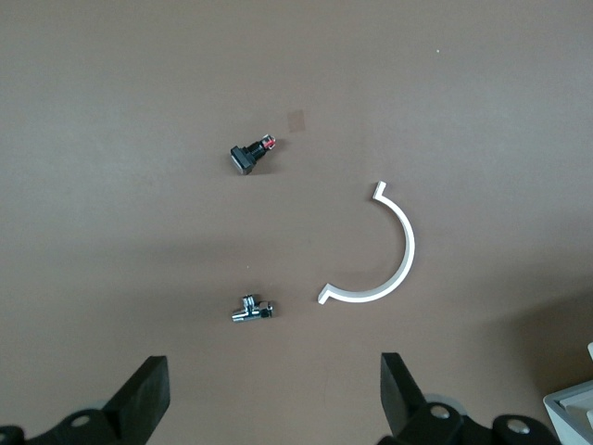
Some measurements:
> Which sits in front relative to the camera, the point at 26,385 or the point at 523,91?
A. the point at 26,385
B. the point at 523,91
B. the point at 523,91
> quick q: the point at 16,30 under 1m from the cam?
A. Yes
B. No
A. Yes
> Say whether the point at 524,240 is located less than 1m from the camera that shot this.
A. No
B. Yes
B. Yes
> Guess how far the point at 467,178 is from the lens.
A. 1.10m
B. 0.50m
B. 0.50m
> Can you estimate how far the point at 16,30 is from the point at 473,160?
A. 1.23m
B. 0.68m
B. 0.68m
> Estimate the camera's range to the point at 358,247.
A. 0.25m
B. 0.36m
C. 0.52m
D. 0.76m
C. 0.52m
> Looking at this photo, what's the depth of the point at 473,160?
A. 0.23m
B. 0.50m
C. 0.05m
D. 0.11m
B. 0.50m
